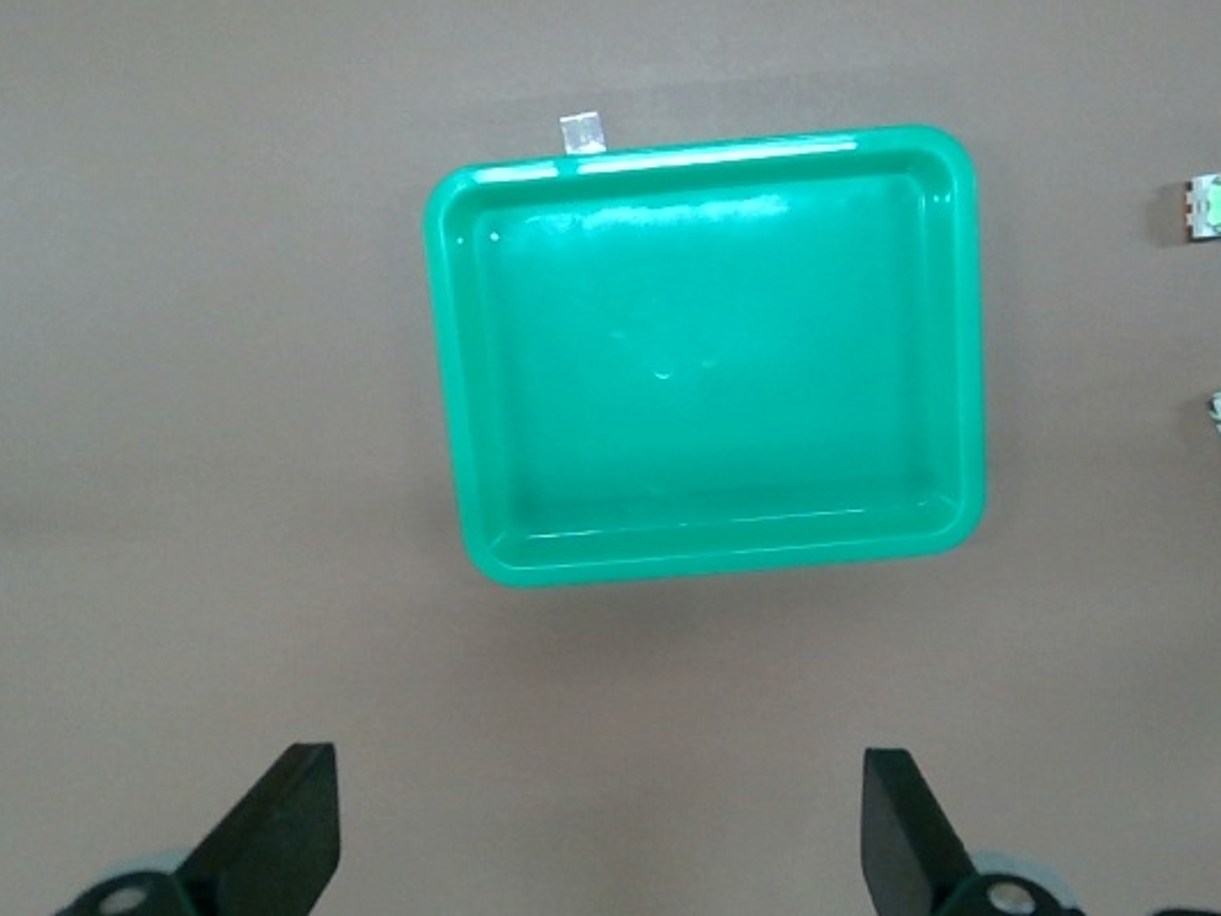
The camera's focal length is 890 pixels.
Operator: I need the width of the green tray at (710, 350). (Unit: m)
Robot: 0.327 m
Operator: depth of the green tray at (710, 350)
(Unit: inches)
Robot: 22.5 in
